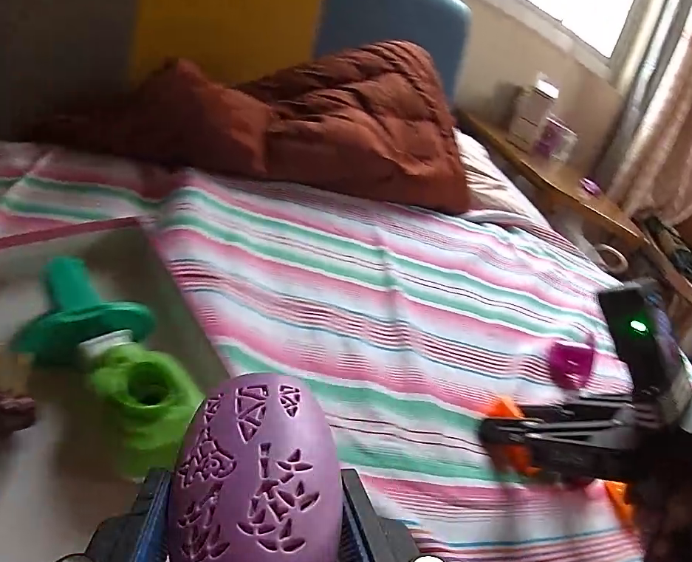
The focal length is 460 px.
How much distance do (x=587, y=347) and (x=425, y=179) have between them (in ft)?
0.894

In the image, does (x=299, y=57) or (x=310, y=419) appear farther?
(x=299, y=57)

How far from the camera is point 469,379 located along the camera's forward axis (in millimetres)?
343

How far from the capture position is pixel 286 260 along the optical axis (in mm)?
368

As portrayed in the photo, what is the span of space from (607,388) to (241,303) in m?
0.404

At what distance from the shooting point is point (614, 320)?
8.39 inches

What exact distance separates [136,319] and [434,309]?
26.2 centimetres

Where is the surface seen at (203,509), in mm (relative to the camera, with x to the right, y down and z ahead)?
(-29, 47, 82)

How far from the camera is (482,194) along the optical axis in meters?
0.698

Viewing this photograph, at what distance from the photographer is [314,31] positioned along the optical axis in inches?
34.71

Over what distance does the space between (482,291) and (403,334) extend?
0.162m

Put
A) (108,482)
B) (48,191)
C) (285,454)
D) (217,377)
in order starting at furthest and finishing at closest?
1. (48,191)
2. (217,377)
3. (108,482)
4. (285,454)

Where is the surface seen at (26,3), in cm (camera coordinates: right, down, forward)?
(-60.5, -63.5, 64.9)

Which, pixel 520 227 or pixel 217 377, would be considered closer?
pixel 217 377

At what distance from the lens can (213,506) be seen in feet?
0.270

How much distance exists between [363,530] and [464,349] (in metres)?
0.306

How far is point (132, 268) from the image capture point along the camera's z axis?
0.281 metres

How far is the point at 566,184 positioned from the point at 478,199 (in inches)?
23.93

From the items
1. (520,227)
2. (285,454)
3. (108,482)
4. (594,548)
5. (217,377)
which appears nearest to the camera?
(285,454)

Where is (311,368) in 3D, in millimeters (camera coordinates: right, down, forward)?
(-22, 55, 282)

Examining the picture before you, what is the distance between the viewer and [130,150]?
40.8 centimetres

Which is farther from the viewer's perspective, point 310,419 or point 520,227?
point 520,227

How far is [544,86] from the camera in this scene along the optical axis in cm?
111.3
